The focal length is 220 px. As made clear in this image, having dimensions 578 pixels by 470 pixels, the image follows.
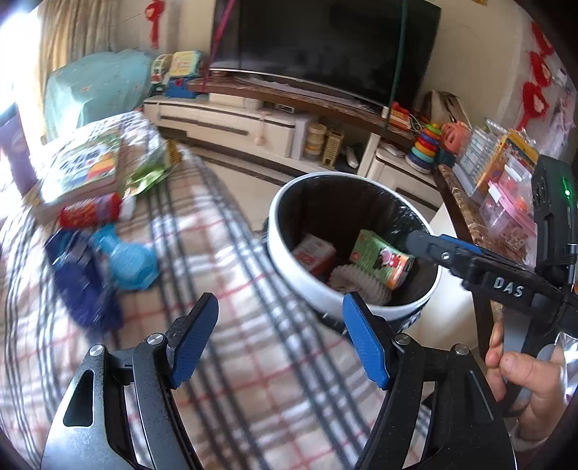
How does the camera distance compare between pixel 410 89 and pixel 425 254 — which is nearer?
pixel 425 254

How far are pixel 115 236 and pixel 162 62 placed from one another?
1.606 metres

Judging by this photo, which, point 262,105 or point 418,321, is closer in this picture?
point 418,321

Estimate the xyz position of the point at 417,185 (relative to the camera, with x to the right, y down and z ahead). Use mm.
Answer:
(655, -244, 879)

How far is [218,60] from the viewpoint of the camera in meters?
1.047

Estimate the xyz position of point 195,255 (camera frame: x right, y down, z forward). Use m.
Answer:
(-0.077, 0.017, 0.198)

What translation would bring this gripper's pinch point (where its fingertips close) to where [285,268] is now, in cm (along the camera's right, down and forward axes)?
(0.6, -0.9, 5.6)

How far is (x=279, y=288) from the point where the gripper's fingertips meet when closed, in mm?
49

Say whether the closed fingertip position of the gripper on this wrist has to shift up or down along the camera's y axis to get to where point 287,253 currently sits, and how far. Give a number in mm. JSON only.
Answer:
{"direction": "up", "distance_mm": 22}

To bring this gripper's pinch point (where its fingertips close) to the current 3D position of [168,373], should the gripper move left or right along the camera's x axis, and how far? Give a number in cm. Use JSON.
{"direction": "left", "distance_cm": 3.7}

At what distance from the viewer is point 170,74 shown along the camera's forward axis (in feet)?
3.570

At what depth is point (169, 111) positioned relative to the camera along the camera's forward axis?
1166 mm

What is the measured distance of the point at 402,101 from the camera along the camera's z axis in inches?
32.01

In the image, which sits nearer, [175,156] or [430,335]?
[175,156]

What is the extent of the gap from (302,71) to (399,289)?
3.844 feet

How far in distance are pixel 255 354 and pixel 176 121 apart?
1491 millimetres

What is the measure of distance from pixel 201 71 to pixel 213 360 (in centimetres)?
159.0

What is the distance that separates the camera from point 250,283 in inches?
7.24

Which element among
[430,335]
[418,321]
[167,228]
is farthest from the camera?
[418,321]

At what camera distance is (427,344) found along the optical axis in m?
0.483

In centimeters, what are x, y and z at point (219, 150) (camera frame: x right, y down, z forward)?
(-35.5, -52.7, 125.7)

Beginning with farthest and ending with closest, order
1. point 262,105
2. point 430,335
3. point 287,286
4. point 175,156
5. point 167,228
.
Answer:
1. point 262,105
2. point 430,335
3. point 175,156
4. point 167,228
5. point 287,286

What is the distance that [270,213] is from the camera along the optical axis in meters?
0.215

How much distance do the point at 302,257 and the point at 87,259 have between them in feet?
0.879

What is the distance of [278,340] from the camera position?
154mm

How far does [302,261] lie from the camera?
12.35 inches

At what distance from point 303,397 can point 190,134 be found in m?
1.460
